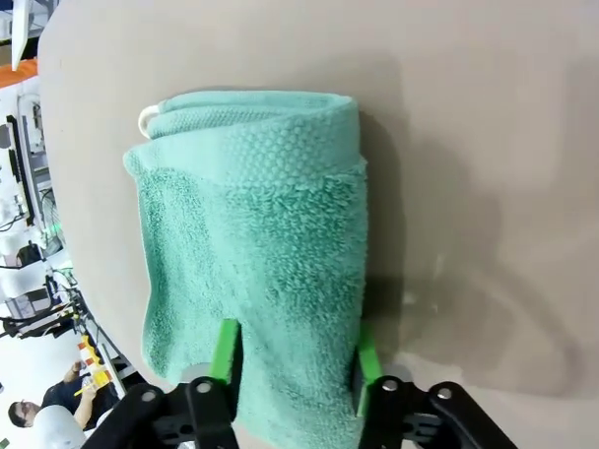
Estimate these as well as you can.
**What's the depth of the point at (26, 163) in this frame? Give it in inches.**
46.6 in

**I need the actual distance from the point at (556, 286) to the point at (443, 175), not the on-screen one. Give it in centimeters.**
5.2 cm

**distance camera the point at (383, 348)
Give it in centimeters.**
14.8 cm

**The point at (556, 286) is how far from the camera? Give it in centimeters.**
9.0 cm

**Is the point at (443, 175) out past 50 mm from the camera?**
yes

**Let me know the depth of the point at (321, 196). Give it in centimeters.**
10.9 cm

